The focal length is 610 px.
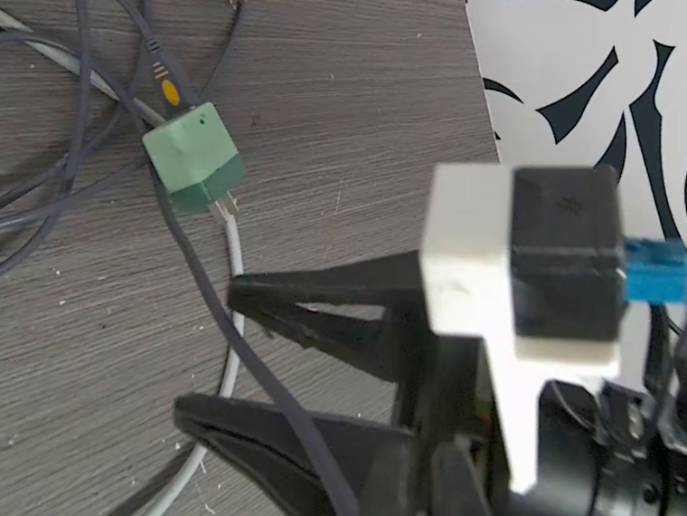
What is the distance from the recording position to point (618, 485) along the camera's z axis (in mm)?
191

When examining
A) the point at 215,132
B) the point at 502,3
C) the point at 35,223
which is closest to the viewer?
the point at 35,223

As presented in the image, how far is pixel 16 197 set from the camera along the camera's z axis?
0.321 metres

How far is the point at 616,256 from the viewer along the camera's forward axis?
118 mm

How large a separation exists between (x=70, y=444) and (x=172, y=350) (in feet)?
0.209

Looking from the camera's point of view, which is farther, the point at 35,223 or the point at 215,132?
the point at 215,132

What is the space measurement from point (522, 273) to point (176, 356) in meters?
0.287

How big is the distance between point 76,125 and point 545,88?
48.9 centimetres

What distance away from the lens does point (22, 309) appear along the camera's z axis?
322 millimetres

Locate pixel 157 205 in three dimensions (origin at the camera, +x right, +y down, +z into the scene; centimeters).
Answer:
(-10.7, -3.2, 37.0)

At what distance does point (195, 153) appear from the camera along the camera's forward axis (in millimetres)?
351

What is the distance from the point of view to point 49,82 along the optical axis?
13.14 inches

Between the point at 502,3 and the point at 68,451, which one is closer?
the point at 68,451

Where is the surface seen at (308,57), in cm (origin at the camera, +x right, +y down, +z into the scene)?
(-2.6, -15.0, 46.4)

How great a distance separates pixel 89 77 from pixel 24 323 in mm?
123

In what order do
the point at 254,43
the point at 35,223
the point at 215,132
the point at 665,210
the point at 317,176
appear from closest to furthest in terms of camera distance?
the point at 35,223, the point at 215,132, the point at 254,43, the point at 317,176, the point at 665,210

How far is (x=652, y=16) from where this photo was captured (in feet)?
1.775

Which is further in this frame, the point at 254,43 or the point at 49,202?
the point at 254,43

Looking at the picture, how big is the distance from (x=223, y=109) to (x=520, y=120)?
39.4 centimetres

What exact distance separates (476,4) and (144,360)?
1.724 ft

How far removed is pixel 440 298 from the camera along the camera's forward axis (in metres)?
0.135

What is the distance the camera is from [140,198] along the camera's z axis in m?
0.364

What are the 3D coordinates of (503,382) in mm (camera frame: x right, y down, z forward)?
(40, 27, 153)
